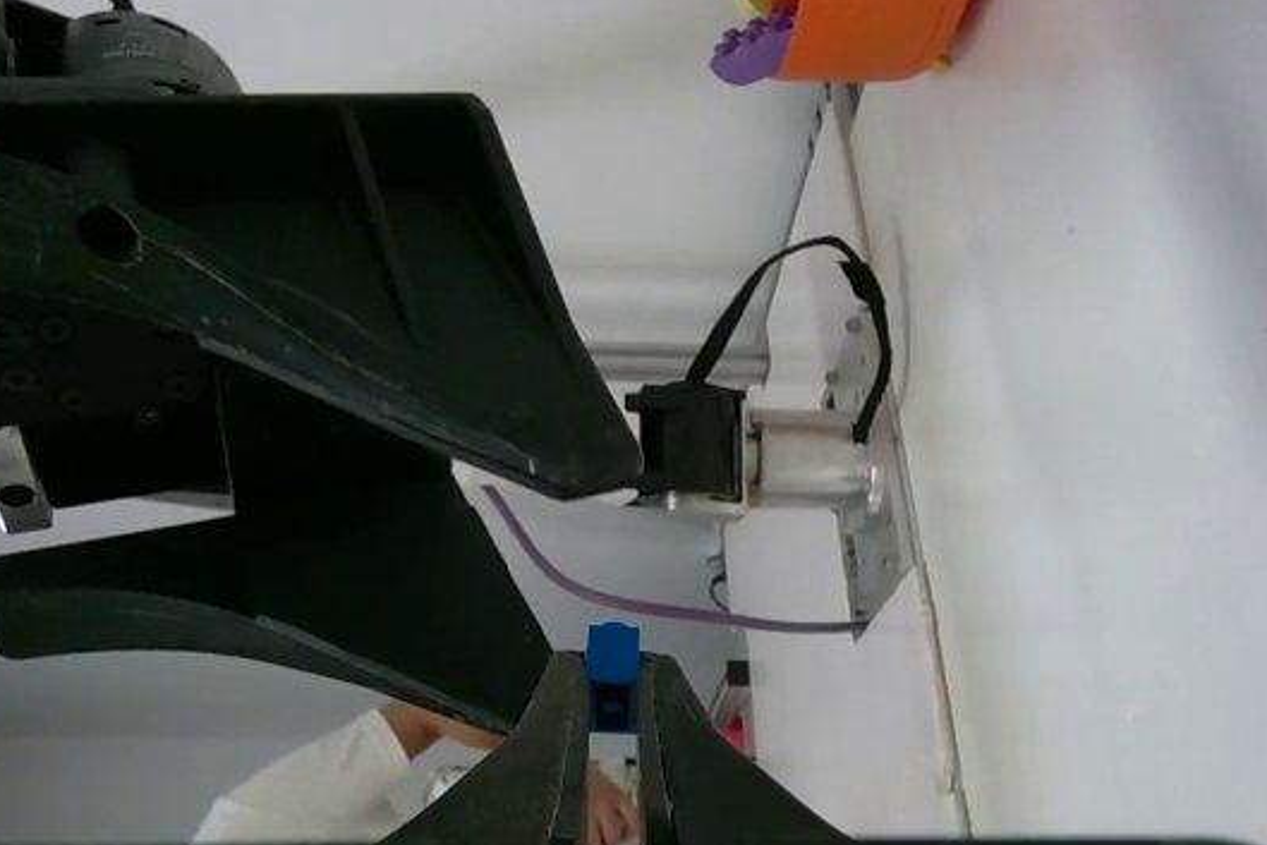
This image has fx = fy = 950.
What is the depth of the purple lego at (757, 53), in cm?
50.0
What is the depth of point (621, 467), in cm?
13.2
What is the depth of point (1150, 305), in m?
0.33
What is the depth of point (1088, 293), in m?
0.37
